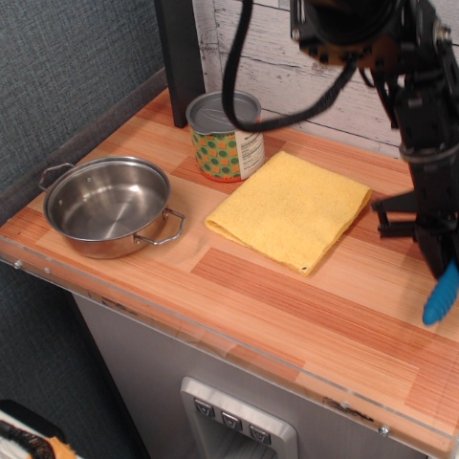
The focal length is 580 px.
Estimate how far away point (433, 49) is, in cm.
31.6
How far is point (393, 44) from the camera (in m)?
0.284
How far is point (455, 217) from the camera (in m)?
0.401
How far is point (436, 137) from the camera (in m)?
0.352
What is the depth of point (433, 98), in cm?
33.8
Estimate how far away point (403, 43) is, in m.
0.293
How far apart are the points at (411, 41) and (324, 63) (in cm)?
4.6
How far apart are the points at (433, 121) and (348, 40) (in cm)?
10.2
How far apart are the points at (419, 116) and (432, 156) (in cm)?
2.6
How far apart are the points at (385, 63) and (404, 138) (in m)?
0.064
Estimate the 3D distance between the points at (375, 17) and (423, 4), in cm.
6.6
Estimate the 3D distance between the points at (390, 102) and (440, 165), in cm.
5.0
